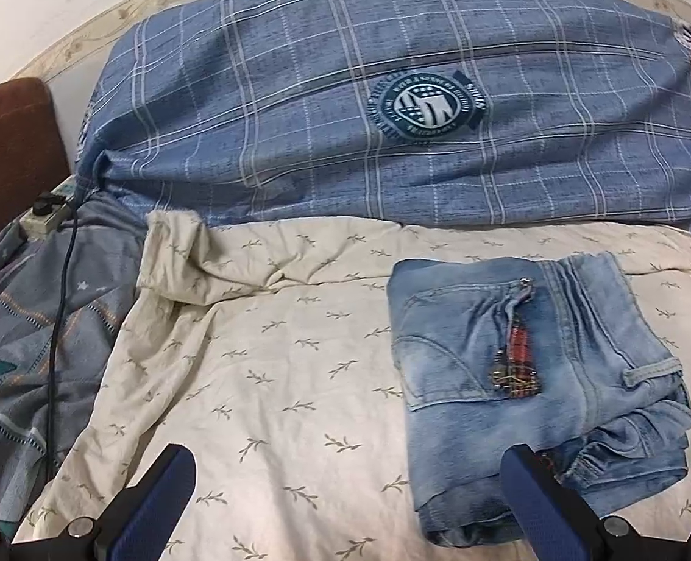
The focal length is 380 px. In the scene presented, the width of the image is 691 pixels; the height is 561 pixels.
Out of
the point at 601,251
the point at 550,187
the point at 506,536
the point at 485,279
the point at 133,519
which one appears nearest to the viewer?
the point at 133,519

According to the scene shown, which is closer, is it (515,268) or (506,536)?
(506,536)

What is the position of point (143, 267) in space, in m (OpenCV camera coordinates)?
(-0.213, -0.021, 0.356)

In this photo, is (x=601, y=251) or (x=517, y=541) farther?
(x=601, y=251)

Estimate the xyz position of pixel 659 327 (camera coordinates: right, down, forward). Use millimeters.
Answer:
(320, 31, 279)

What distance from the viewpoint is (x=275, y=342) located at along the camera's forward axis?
354mm

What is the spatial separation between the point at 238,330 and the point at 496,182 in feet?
1.227

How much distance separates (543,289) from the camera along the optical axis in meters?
0.271

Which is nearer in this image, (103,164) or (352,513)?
(352,513)

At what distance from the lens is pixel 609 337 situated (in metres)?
0.224

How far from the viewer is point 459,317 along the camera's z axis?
0.827 ft

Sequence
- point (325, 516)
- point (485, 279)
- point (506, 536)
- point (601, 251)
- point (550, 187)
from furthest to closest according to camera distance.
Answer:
point (550, 187) > point (601, 251) > point (485, 279) > point (325, 516) > point (506, 536)

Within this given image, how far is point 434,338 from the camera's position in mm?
240

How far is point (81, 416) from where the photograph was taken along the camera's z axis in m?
0.263

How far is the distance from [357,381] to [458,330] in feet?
0.321

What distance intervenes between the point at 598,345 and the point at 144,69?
2.179 ft

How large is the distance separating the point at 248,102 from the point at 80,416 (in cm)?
45.4

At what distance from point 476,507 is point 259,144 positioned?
45.6cm

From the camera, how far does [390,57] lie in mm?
454

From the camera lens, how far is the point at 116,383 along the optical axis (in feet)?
0.968

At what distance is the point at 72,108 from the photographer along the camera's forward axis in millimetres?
723

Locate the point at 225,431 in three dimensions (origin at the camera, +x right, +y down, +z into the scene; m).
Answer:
(-0.094, 0.115, 0.263)

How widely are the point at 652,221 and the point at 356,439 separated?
0.534 m
